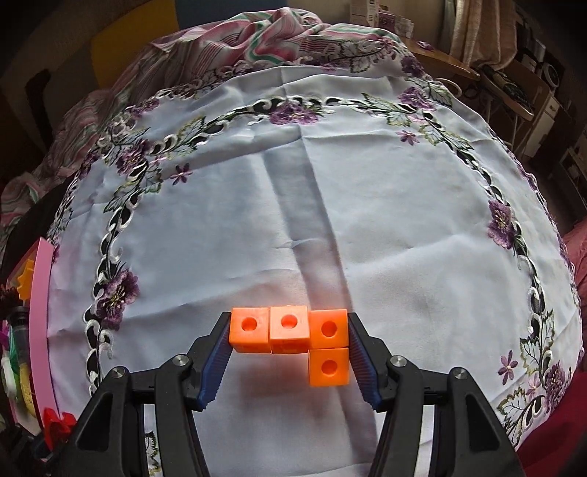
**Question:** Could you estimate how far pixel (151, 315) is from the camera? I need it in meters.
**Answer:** Looks like 0.149 m.

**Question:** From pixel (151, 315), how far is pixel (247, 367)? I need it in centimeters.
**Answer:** Just about 8.7 cm.

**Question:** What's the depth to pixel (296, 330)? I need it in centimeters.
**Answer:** Close to 9.9 cm.

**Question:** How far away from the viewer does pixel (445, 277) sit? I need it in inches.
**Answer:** Roughly 5.6 in.

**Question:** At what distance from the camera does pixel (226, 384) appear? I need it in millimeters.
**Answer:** Estimated at 126 mm.

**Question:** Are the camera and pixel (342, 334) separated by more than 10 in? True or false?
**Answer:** False.

